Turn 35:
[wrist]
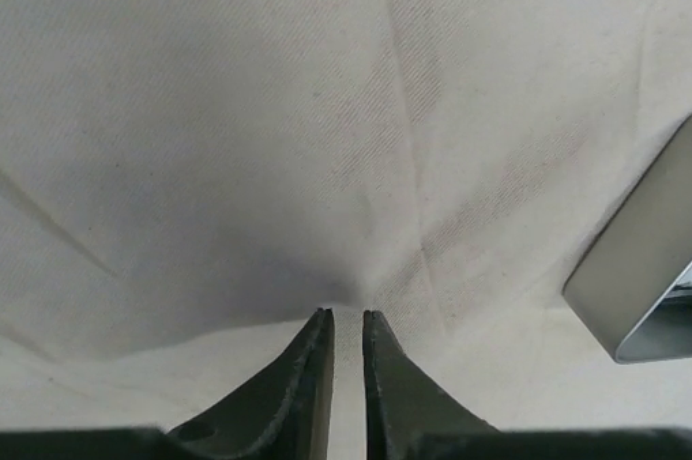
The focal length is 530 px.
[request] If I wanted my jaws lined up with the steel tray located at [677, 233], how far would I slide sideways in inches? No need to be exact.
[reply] Right by 4 inches.
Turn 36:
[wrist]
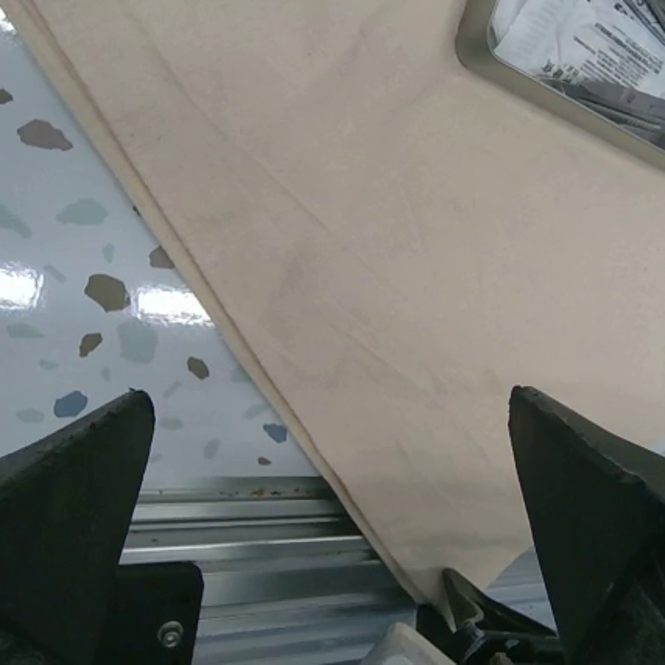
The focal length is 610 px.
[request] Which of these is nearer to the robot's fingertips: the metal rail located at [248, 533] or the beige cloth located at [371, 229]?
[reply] The beige cloth.
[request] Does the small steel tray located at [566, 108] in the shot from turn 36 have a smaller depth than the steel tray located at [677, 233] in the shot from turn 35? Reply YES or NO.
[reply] NO.
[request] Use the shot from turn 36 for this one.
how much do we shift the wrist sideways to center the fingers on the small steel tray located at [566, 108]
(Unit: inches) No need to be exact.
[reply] Right by 5 inches.
